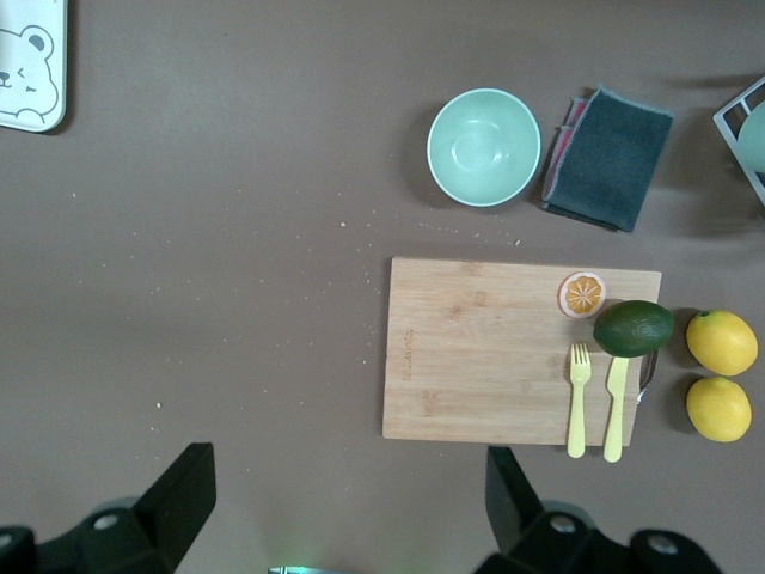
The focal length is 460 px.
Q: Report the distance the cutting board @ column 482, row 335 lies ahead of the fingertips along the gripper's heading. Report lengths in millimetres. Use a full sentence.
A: The gripper's remaining advance to be level with the cutting board @ column 482, row 335 is 402 mm.
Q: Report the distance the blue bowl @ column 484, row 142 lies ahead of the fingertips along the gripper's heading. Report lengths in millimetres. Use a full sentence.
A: The gripper's remaining advance to be level with the blue bowl @ column 484, row 142 is 378 mm.
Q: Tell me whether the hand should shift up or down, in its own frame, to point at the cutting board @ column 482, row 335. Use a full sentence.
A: In gripper coordinates, the vertical direction toward the cutting board @ column 482, row 335 is down.
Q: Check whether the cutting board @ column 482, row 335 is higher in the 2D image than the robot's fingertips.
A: Yes.
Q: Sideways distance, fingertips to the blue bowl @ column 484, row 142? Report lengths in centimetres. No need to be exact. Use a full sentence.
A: The lateral move that lines the hand up with the blue bowl @ column 484, row 142 is 13 cm right.
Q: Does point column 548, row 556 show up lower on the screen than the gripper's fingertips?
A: Yes.
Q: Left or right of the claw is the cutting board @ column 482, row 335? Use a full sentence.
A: Relative to my fingers, the cutting board @ column 482, row 335 is on my right.
